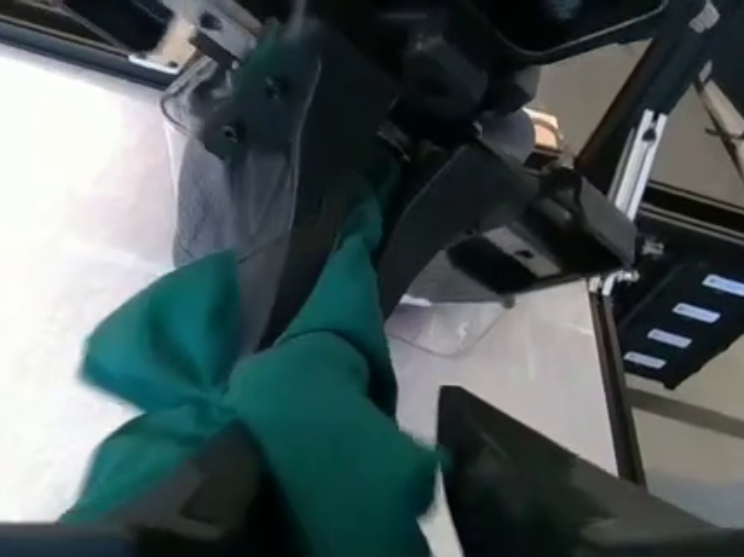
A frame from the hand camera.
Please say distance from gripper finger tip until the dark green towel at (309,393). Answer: 17 millimetres
